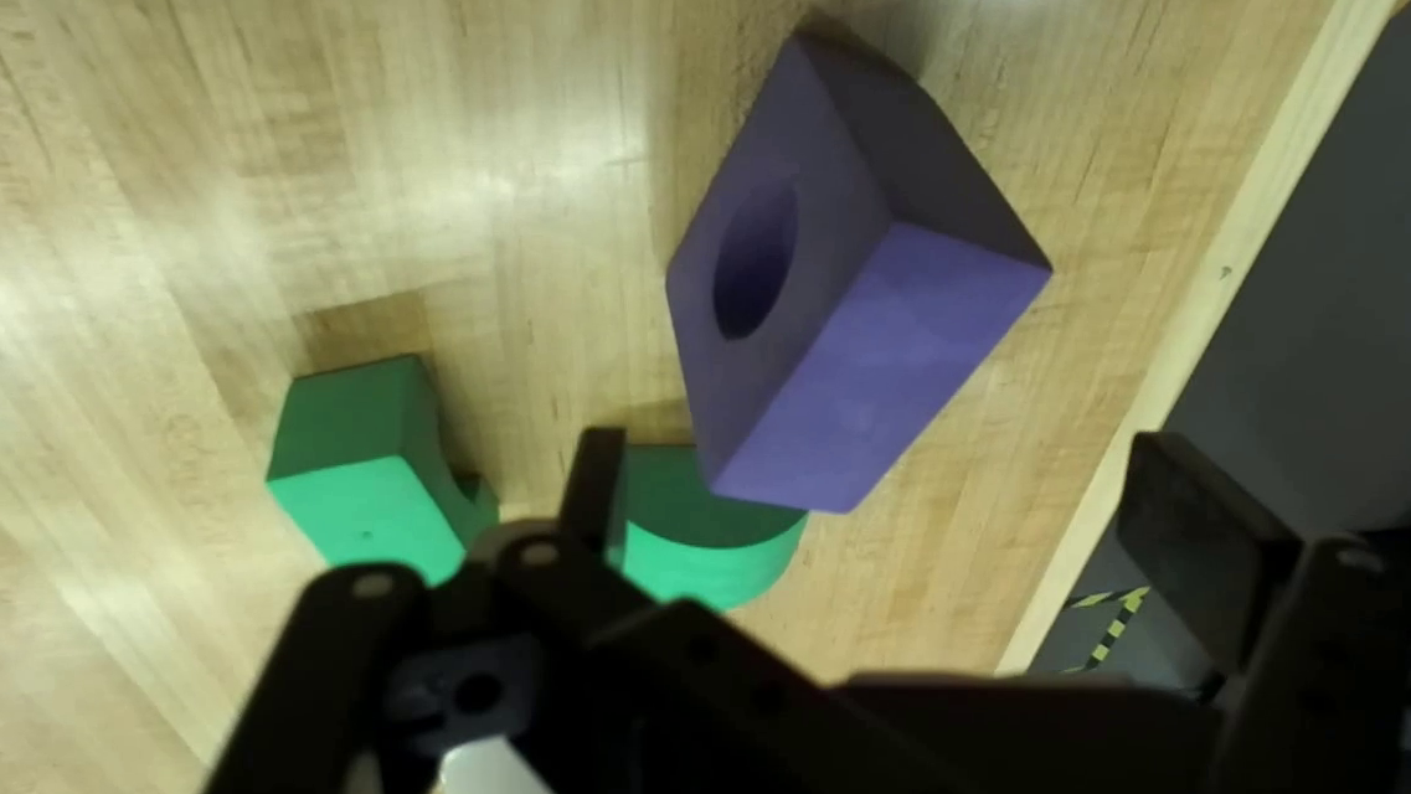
With the photo rotated by two full turns, is the purple block at x=861, y=271 to the left or right of the small green block at x=365, y=488?
right
Which direction should the purple block at x=861, y=271 be nudged, left or right, to bring it sideways toward the small green block at x=365, y=488 in the picture?
left
Suppose a sound pulse were emitted from the camera. Which would it hit later, the small green block at x=365, y=488 or the purple block at x=861, y=271?
the small green block
In a NumPy image array indexed as img[row, col] with row 0 at the top, is the row index of the purple block at x=861, y=271 larger than that of the small green block at x=365, y=488?
no
